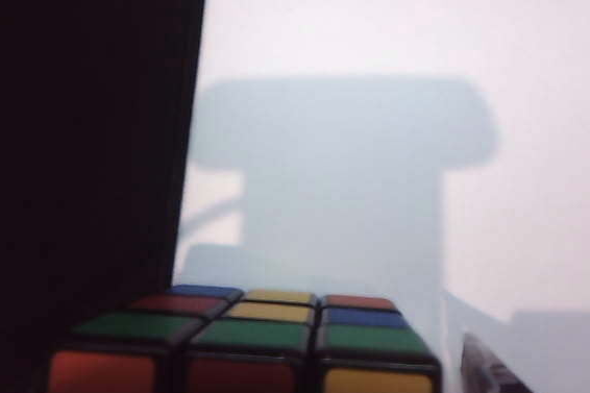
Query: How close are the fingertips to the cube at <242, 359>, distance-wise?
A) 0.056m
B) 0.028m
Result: B) 0.028m
